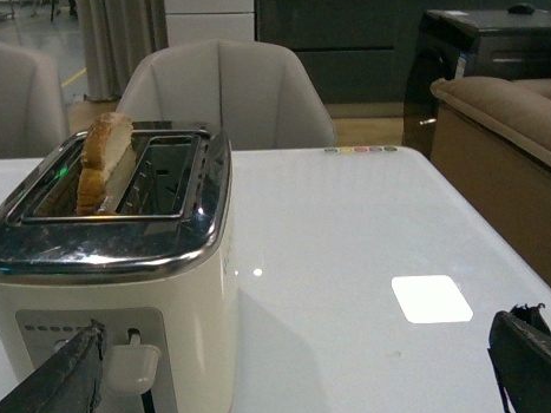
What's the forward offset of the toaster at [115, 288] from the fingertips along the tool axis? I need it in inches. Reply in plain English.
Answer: The fingertips would draw level with the toaster at [115, 288] after a forward move of 4.8 in.
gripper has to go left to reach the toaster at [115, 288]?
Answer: yes
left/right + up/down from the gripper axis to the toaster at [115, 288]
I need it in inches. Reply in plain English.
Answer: The in-plane displacement from the gripper axis to the toaster at [115, 288] amounts to 2.9 in left and 3.4 in down.
